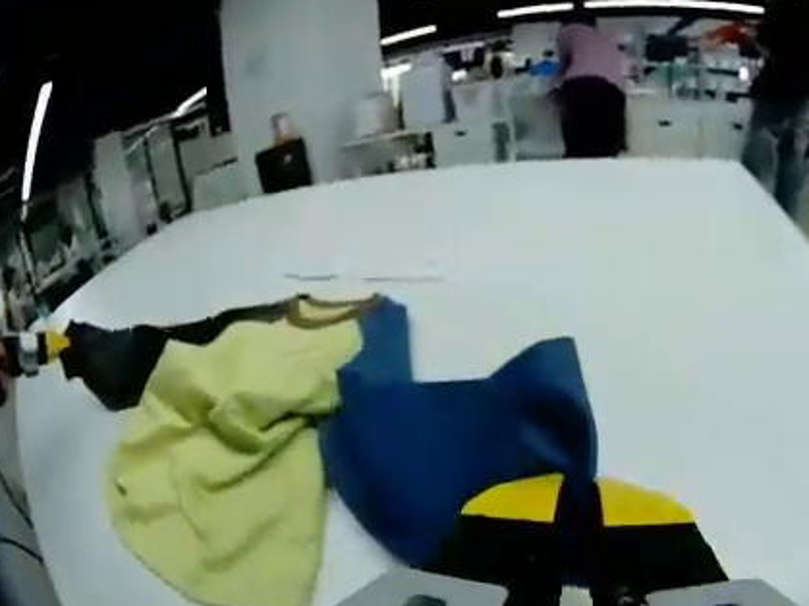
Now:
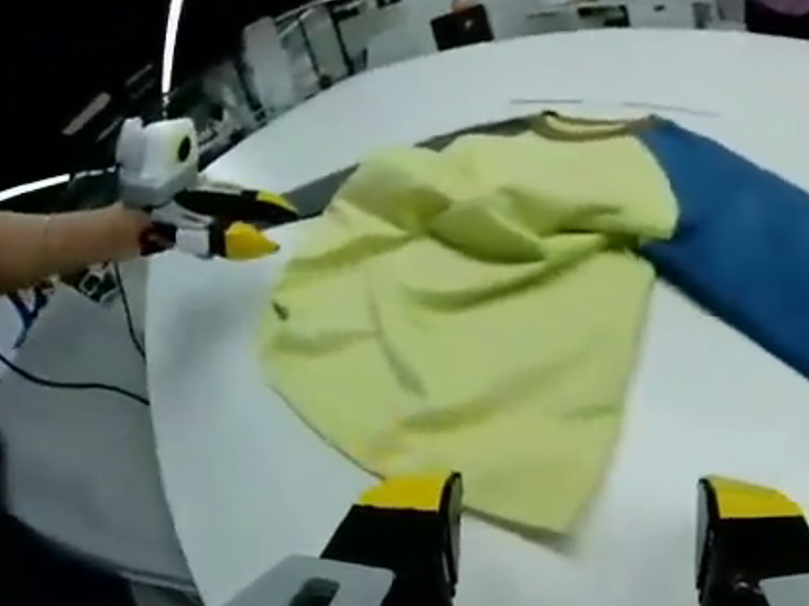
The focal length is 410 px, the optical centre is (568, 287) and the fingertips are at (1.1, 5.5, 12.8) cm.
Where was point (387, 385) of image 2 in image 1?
[190, 541]
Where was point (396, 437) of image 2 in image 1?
[200, 575]
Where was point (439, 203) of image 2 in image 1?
[208, 402]
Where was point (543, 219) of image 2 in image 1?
[263, 417]
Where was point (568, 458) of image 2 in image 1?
[292, 570]
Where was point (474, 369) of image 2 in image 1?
[233, 531]
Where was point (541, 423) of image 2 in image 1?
[277, 550]
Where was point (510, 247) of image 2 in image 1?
[247, 441]
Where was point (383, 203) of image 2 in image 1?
[175, 398]
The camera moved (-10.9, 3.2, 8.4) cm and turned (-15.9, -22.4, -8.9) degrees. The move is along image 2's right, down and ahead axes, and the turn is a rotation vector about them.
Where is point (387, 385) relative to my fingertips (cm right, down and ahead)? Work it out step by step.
In image 1: (190, 541)
Lens distortion: too large to triangulate
Depth by eye ≈ 18.5 cm
Right of the camera ≈ -9.0 cm
Down from the camera ≈ 4.8 cm
From the fingertips = (right, down, depth) - fingertips = (-9.0, 4.8, 18.5) - (1.1, 5.5, 12.8) = (-10.1, -0.7, 5.7) cm
Between the fingers? no
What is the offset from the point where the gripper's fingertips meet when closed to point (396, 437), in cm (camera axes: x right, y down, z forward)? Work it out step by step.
In image 1: (200, 575)
Lens distortion: too large to triangulate
Depth by eye ≈ 16.1 cm
Right of the camera ≈ -7.6 cm
Down from the camera ≈ 6.6 cm
From the fingertips = (right, down, depth) - fingertips = (-7.6, 6.6, 16.1) - (1.1, 5.5, 12.8) = (-8.7, 1.1, 3.3) cm
Between the fingers? no
